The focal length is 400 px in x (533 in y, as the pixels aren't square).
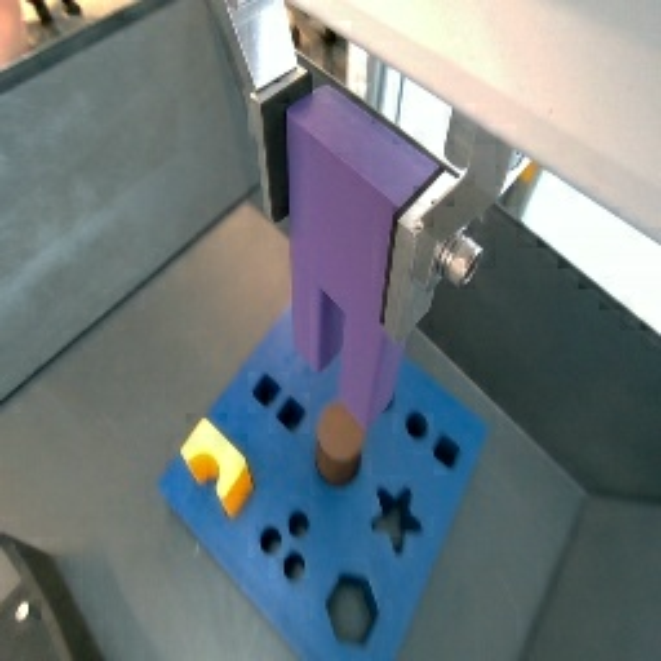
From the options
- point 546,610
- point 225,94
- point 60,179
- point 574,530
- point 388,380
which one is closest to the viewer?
point 388,380

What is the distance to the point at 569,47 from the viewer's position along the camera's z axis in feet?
0.20

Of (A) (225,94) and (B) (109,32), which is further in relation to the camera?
(A) (225,94)

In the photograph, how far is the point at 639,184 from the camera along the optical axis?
6.3 centimetres

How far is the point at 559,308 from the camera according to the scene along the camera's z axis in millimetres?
380

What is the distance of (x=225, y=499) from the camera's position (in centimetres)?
32.3

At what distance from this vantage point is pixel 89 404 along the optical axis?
449 millimetres

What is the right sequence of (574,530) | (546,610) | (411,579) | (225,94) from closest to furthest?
(411,579) → (546,610) → (574,530) → (225,94)

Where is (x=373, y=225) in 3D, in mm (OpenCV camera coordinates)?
(15, -24, 122)

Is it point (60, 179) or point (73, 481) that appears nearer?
point (73, 481)

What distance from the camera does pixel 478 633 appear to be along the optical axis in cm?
37.0

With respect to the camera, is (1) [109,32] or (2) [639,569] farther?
(1) [109,32]

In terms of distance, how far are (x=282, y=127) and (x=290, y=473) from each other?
284 millimetres

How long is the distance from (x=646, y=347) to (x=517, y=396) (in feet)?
0.42

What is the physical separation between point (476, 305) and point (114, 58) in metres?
0.48

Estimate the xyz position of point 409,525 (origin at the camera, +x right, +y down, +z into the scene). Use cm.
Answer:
(8.1, 13.8, 37.9)

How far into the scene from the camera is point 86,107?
1.565 ft

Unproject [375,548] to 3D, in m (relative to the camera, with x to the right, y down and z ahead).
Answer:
(0.046, 0.143, 0.351)

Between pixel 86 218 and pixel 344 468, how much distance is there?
38.2 cm

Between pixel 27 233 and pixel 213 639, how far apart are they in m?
0.38

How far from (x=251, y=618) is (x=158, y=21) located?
1.770 ft

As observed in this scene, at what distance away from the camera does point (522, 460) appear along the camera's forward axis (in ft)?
1.44

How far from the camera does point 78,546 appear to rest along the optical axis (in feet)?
1.28
